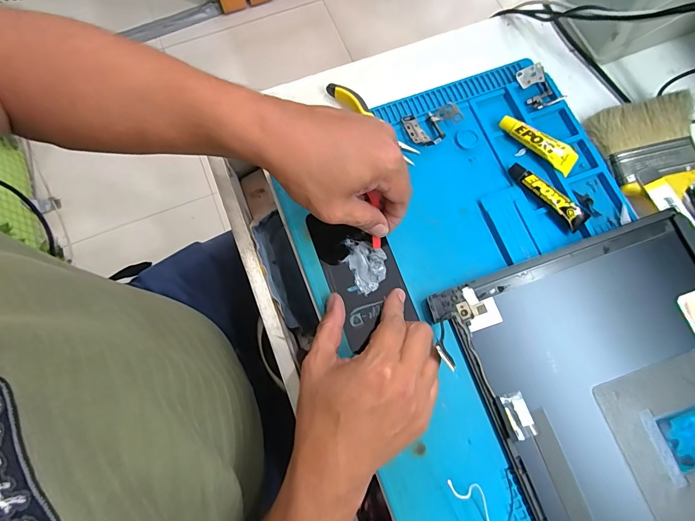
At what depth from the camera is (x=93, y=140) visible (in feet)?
0.972

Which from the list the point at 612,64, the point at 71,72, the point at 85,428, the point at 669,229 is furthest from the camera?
the point at 612,64

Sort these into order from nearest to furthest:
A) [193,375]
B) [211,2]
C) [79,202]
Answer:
[193,375]
[79,202]
[211,2]

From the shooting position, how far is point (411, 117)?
1.285 ft

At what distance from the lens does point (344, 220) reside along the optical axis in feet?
0.958

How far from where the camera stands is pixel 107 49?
0.260m

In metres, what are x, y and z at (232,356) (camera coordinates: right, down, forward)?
(-0.123, 0.103, 0.396)

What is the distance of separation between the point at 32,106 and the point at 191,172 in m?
0.938

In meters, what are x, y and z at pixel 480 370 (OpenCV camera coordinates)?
(0.118, 0.098, 0.328)

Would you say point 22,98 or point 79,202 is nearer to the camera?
point 22,98

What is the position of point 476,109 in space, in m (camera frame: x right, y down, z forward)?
(0.139, -0.163, 0.399)

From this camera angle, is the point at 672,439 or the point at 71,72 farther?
the point at 672,439

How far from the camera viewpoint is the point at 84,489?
0.195m

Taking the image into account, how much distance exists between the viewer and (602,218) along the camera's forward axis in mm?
369

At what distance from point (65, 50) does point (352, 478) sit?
14.03 inches

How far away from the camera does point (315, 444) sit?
0.860 ft

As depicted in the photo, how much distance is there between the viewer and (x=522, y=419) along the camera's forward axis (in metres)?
0.315

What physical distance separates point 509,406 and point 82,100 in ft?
1.334

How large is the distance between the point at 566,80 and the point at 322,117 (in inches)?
12.68

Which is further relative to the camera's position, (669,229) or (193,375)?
(669,229)

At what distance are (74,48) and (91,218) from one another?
3.625ft

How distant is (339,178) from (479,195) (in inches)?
6.94

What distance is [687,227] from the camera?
34.0 centimetres
